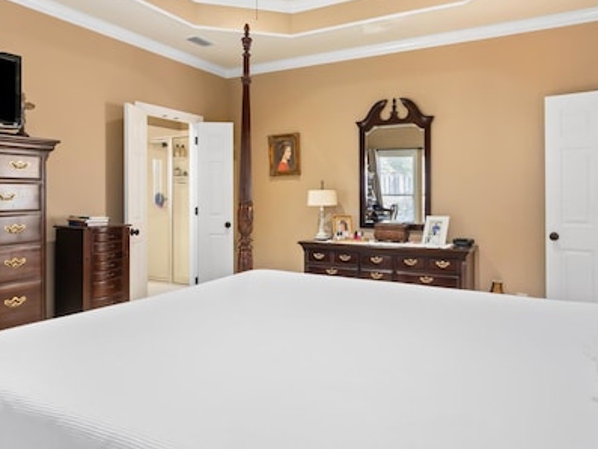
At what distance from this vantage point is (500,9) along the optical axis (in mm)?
3536

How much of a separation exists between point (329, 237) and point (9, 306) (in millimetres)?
2790

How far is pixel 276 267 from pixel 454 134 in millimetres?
2377

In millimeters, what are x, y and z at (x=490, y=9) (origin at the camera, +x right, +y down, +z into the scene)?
(1546, -1734, 3541)

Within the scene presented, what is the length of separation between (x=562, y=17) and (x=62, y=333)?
13.7ft

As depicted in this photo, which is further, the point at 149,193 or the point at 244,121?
the point at 149,193

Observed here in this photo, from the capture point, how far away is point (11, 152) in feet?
9.47

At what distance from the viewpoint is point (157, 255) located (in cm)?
687

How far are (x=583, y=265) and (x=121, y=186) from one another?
406 centimetres

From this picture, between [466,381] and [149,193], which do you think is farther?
[149,193]

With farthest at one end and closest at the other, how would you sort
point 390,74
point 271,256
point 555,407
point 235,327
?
point 271,256, point 390,74, point 235,327, point 555,407

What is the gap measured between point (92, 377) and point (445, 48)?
13.5 ft

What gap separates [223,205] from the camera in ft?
16.6

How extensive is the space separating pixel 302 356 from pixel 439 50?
3.84 meters

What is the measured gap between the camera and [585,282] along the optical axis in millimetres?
3559

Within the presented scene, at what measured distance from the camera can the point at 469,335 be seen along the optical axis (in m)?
1.36

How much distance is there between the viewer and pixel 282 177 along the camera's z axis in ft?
16.9

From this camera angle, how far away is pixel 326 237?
4.61 m

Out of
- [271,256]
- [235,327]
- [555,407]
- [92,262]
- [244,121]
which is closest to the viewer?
[555,407]

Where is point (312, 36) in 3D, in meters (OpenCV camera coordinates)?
(0.13, -1.79, 4.26)

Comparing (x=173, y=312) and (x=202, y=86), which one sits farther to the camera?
(x=202, y=86)

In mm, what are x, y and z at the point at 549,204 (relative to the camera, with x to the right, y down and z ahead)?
(2076, -170, 3684)

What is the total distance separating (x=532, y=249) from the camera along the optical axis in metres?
3.88
